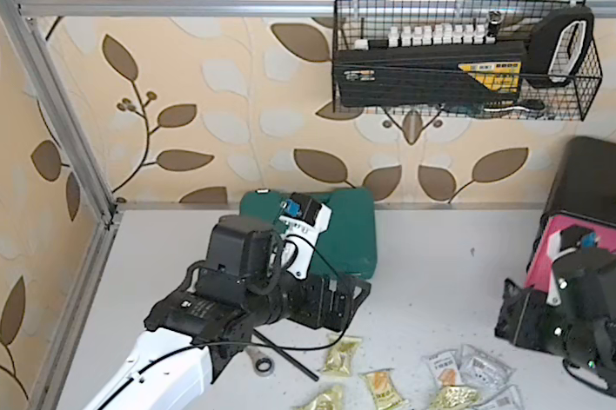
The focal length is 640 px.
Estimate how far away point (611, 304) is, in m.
0.58
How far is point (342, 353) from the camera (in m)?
1.00
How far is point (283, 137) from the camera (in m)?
1.15
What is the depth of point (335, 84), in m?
0.85
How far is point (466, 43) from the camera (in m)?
0.86
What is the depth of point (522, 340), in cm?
70.1
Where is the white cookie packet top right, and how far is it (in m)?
(478, 369), 0.982 m
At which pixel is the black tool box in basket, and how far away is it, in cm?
(411, 66), 83.4 cm
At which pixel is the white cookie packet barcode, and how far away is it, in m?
(508, 406), 0.950 m
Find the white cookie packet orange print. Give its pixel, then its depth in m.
(445, 365), 0.993 m
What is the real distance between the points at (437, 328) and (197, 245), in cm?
53.1
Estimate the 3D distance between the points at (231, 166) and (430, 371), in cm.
53.6
